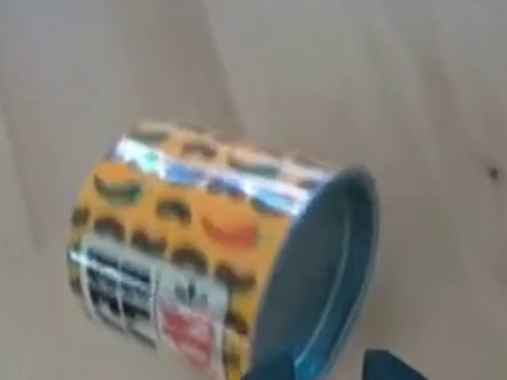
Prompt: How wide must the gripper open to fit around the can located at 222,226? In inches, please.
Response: It's about 2.1 inches across.

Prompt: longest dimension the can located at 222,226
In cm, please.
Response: close to 8.0 centimetres

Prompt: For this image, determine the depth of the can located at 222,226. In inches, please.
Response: It's 5.7 inches away.

